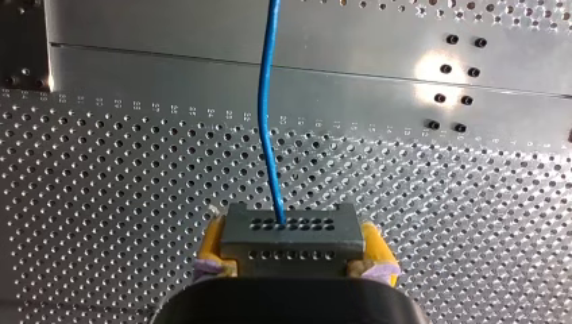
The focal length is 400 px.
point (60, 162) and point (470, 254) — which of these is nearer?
point (60, 162)

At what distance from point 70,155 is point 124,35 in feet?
0.489

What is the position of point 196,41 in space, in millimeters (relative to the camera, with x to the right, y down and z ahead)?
(-95, -137, 423)

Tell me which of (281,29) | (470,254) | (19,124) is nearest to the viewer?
(281,29)

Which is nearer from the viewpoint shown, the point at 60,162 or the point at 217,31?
the point at 217,31

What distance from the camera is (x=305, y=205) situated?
1.575 feet

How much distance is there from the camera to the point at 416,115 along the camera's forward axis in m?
0.448

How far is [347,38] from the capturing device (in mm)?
423

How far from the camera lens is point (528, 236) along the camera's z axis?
494 millimetres

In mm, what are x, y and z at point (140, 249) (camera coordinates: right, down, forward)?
(-178, 92, 495)

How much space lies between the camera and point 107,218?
18.99 inches

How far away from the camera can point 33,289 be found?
0.511 metres

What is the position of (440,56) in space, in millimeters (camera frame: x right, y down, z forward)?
(161, -123, 429)

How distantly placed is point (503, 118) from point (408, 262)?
0.200m

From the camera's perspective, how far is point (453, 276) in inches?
20.09

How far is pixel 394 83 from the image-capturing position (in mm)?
437

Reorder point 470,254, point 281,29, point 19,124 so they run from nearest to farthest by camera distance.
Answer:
1. point 281,29
2. point 19,124
3. point 470,254

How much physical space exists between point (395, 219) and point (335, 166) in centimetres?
9.9

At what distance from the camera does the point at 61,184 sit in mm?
470

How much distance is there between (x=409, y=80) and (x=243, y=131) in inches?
7.42

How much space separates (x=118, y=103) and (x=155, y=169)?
82mm

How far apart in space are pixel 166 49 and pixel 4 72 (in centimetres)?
17.3
